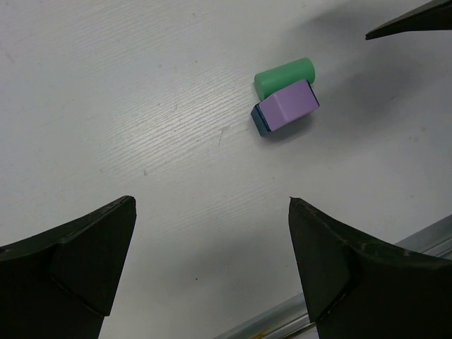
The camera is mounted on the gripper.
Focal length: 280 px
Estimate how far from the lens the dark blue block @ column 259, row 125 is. roughly 0.294 meters
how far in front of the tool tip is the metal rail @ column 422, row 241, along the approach roughly 0.062 meters
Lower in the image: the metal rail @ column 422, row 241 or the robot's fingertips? the metal rail @ column 422, row 241
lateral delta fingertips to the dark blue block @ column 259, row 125 right by 0.045 meters
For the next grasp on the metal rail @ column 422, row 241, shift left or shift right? right
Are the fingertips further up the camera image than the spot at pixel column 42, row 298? yes
